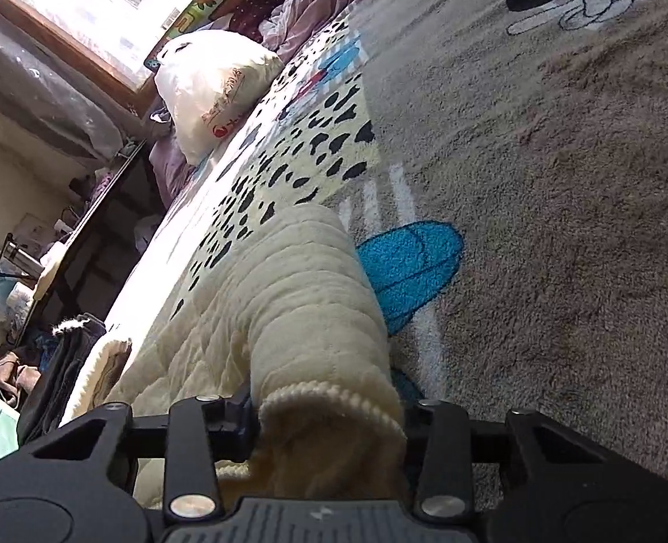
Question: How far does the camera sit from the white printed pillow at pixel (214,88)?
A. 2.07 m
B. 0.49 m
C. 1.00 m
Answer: C

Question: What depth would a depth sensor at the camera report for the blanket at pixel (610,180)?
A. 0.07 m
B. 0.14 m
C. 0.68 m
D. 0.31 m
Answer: B

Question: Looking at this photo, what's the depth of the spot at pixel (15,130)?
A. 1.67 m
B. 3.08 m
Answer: A

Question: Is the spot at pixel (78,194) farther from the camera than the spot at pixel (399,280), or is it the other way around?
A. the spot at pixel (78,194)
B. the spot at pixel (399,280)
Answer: A

